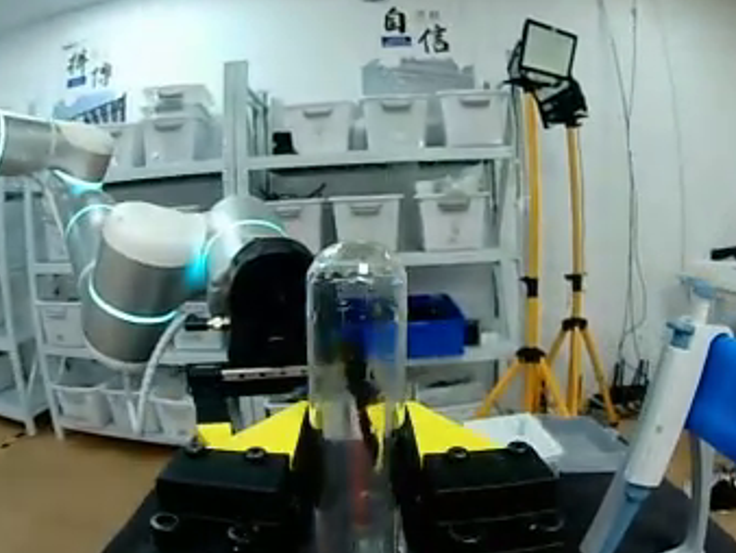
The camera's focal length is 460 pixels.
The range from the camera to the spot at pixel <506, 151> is 174 cm.
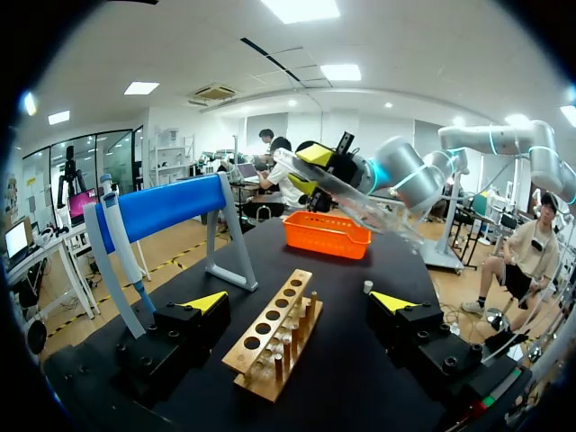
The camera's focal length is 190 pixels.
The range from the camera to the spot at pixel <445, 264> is 172 cm.
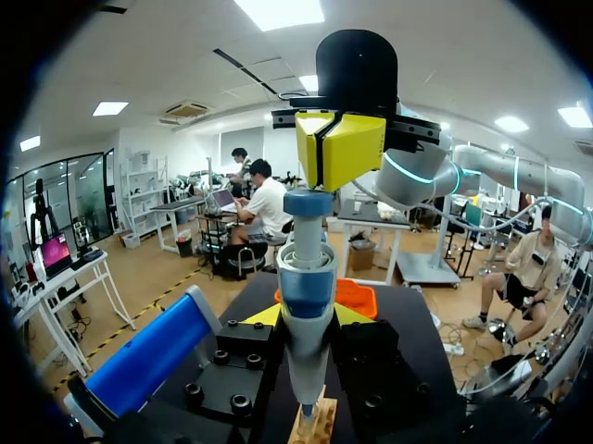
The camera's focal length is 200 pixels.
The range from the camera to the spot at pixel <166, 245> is 295 cm.
